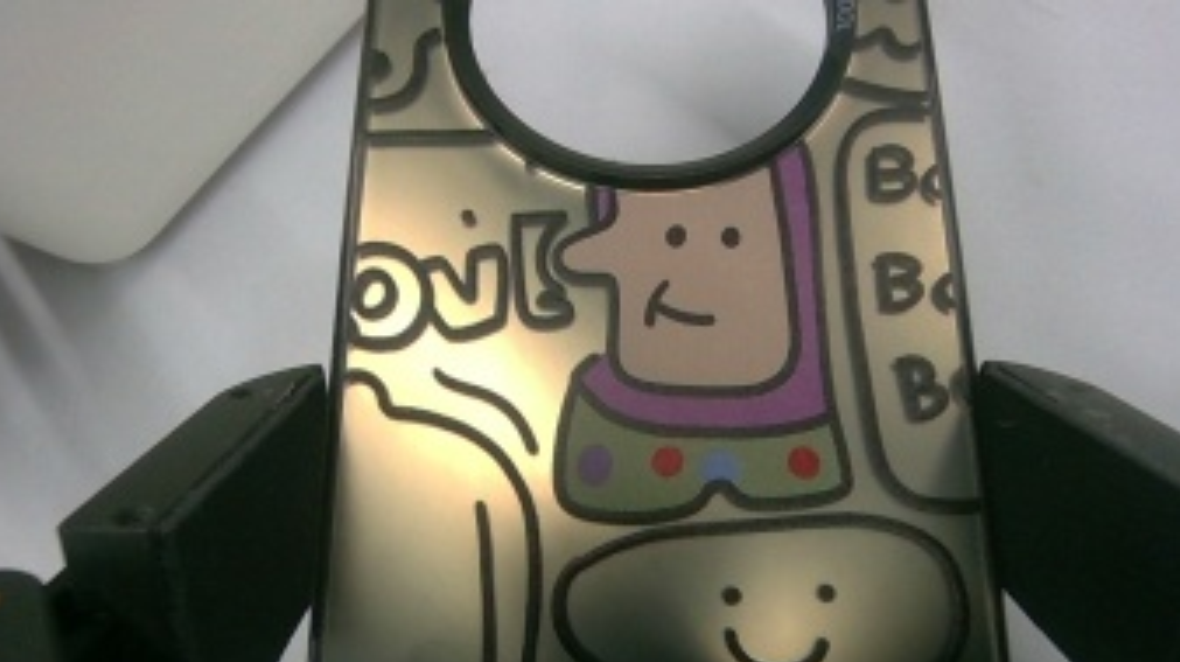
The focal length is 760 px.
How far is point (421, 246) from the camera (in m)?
0.087
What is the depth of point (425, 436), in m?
0.081
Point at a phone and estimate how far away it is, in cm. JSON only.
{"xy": [660, 628], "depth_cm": 7.5}
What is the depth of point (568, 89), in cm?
16.9
